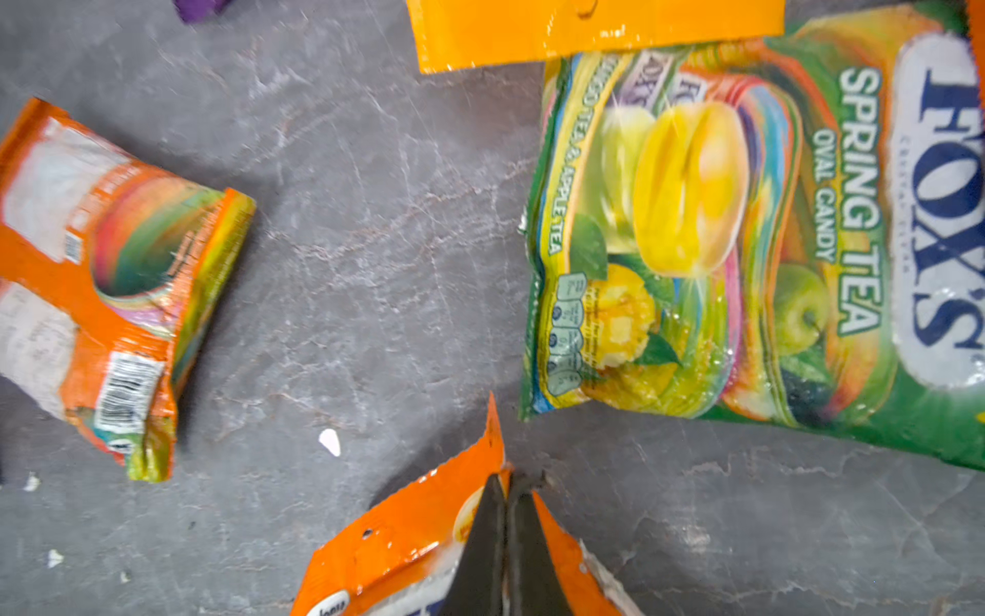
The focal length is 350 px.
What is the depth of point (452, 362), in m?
0.149
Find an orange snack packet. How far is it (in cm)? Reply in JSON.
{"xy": [121, 242], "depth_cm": 15.2}
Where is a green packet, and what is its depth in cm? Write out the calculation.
Pixel: (757, 210)
Edges: (753, 421), (763, 39)
Size in the image = √((763 - 753)² + (421 - 39)²) = 382 px
Actual size ≈ 11.5 cm
Distance from the camera = focal length · actual size / size in the image = 350 · 11.5 / 382 = 10.5 cm
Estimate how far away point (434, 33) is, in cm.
12.3
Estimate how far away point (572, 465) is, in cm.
13.6
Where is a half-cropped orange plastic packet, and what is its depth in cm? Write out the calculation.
Pixel: (467, 33)
Edges: (415, 36), (752, 36)
Size in the image = 752 - 415 = 337 px
Actual size ≈ 11.5 cm
Distance from the camera = focal length · actual size / size in the image = 350 · 11.5 / 337 = 11.9 cm
